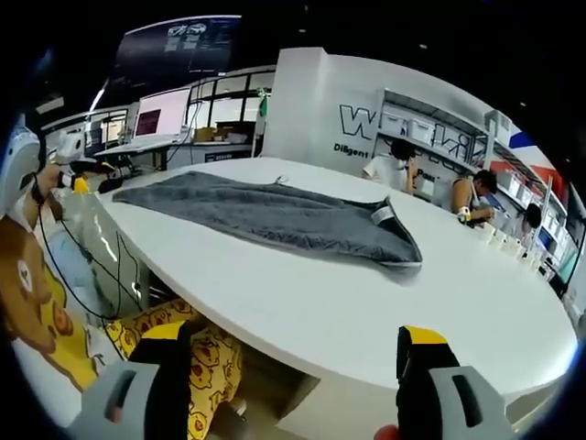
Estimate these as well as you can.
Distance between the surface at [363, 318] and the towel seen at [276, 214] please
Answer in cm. 25.4 cm
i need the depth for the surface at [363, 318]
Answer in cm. 18.7 cm
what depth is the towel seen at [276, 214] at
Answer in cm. 37.6 cm
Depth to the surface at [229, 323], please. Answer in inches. 6.4 in
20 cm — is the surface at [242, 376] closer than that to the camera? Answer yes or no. No
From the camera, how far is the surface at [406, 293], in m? 0.230 m
